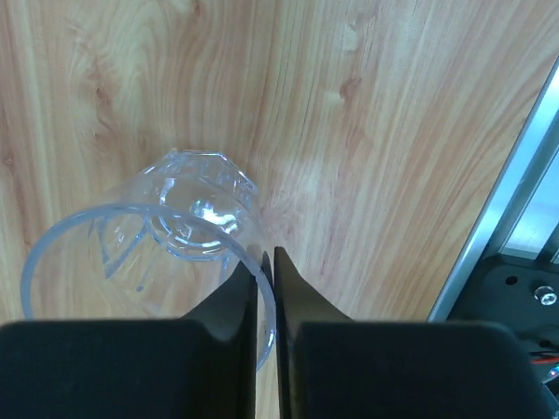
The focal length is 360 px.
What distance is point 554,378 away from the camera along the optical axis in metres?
0.245

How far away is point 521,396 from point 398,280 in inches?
7.60

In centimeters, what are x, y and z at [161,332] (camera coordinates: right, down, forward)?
(-1.1, 1.2, 3.4)

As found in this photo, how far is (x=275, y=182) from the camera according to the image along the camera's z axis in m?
0.190

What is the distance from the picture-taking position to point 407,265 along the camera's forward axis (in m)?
0.210

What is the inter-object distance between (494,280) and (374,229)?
0.075 metres

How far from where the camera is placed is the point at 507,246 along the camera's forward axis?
0.660 feet

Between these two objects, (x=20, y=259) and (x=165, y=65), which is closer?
(x=165, y=65)

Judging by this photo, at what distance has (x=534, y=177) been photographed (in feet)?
0.597

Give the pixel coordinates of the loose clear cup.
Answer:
[153, 239]

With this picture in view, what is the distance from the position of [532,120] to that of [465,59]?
45 mm

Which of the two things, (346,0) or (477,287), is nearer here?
(346,0)

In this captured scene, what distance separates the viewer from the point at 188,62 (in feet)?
0.541

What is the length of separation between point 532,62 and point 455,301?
0.449ft

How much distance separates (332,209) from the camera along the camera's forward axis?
196 mm

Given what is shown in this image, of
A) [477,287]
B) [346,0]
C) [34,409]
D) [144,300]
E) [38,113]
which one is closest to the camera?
[34,409]

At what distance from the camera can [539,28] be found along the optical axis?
152mm

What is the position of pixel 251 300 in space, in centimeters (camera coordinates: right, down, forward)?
(-0.7, 2.3, 9.3)
